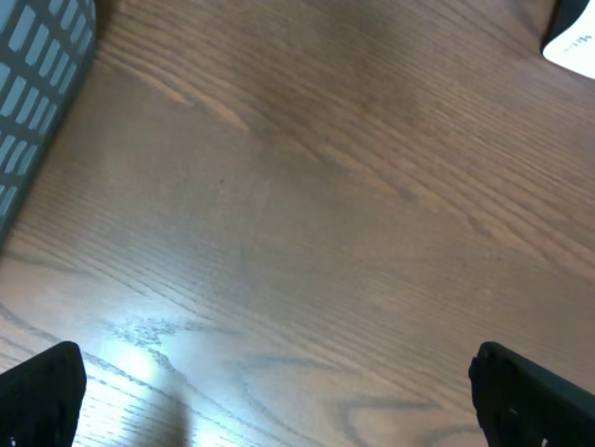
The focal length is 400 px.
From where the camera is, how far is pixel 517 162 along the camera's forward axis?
43.9 cm

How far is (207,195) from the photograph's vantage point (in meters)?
0.385

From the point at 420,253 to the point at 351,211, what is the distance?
85mm

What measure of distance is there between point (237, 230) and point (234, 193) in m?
0.036

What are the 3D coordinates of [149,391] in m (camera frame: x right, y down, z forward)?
(-0.141, 0.159, 0.372)

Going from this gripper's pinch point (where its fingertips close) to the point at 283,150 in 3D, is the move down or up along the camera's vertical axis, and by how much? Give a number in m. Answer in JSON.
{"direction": "up", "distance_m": 0.105}

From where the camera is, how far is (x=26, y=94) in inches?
10.36

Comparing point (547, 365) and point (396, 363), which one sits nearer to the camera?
point (396, 363)

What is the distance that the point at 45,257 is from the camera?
1.177 feet

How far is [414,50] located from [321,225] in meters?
0.206

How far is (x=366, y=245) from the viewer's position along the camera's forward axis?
41.0 cm

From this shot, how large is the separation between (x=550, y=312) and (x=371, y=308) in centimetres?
19.9

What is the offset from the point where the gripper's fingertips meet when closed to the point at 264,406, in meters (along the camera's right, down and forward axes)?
(-0.026, 0.144, 0.295)

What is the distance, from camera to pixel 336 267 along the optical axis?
1.327 feet

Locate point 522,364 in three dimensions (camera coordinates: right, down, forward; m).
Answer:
(0.044, 0.028, 0.081)

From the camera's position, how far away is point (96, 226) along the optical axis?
36.7cm

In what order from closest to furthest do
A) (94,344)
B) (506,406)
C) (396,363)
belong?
1. (506,406)
2. (94,344)
3. (396,363)

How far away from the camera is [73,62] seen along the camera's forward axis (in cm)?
31.5

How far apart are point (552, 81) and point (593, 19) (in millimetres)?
69

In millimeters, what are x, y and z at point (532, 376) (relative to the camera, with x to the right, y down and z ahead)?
(43, 28, 76)

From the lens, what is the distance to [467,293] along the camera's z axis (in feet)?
1.400

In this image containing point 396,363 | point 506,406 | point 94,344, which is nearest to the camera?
point 506,406

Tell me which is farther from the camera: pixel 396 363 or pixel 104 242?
pixel 396 363

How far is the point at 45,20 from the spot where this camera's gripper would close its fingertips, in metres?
0.272

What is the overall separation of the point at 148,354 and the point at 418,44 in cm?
41.1

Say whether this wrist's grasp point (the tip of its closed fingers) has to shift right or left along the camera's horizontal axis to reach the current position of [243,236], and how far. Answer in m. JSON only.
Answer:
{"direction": "left", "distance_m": 0.046}
